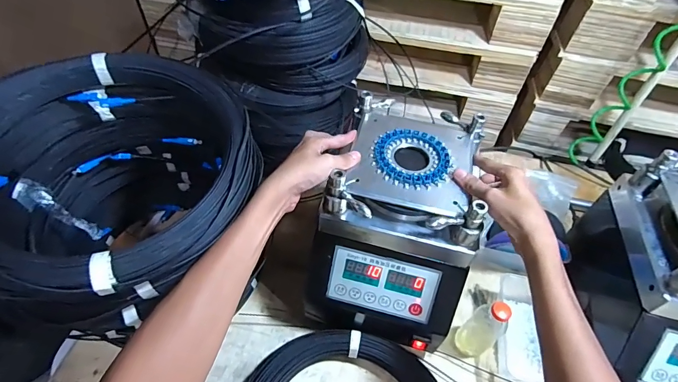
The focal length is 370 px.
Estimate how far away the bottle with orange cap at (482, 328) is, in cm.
57.4
